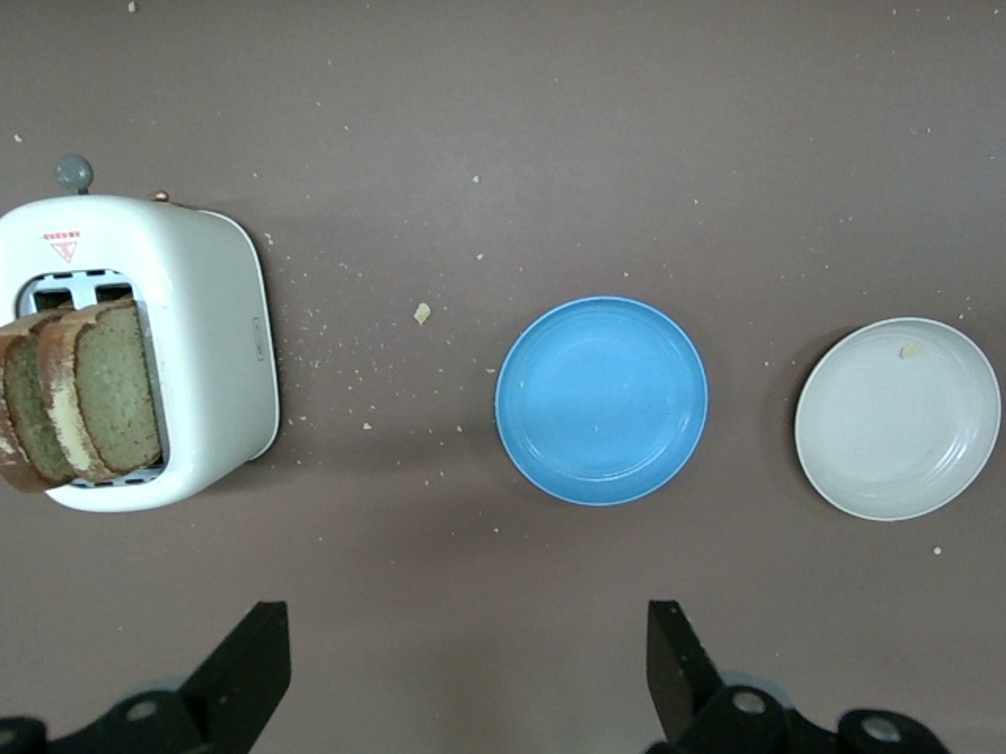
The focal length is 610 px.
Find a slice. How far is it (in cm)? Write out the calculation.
Pixel: (91, 362)
Edge pixels: (81, 310), (114, 477)
Size in the image = √((114 - 81)² + (477 - 310)²) = 170 px
Physical size ≈ 10.3 cm
Depth = focal length · physical size / size in the image = 610 · 10.3 / 170 = 37.0 cm
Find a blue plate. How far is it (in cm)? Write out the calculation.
Pixel: (602, 393)
Edge pixels: (526, 476), (677, 326)
Size in the image = √((677 - 526)² + (476 - 326)²) = 213 px
Physical size ≈ 19.8 cm
Depth = focal length · physical size / size in the image = 610 · 19.8 / 213 = 56.7 cm
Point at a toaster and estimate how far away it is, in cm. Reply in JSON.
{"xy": [82, 250], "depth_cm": 40.1}
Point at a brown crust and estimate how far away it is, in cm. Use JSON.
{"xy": [22, 475], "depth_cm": 35.6}
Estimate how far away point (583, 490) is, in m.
0.589
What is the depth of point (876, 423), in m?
0.577
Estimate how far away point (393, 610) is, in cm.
61.9
